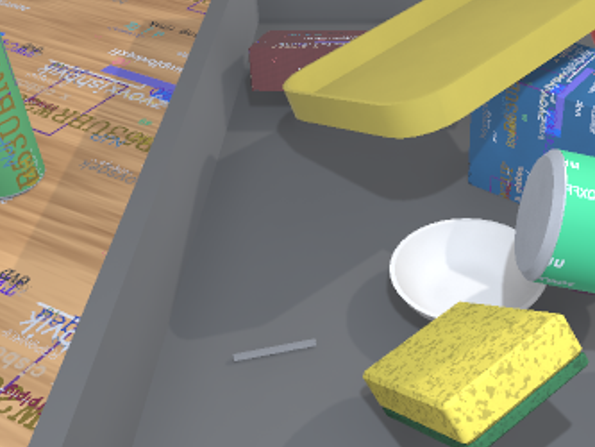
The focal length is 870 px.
> How far does the camera sit from point (588, 49)?
A: 96.7 cm
B: 56.3 cm
B
> Point (452, 295) closer than 20 cm to the lens?
A: No
B: Yes
A
> What distance is point (401, 192) from the camera at?
A: 100.8 cm
B: 37.0 cm
C: 61.1 cm
C
> depth from camera for point (267, 430)
A: 46.0 cm
B: 137.0 cm
C: 79.4 cm
A
> how far is point (588, 49) from point (401, 192) in real life
A: 27.3 cm
B: 16.2 cm
B
> Point (267, 430) and point (401, 99): distance?
A: 21.8 cm
B: 31.5 cm
A
> Between point (578, 161) and point (120, 261), how far is it?
A: 12.0 cm
B: 23.5 cm
B
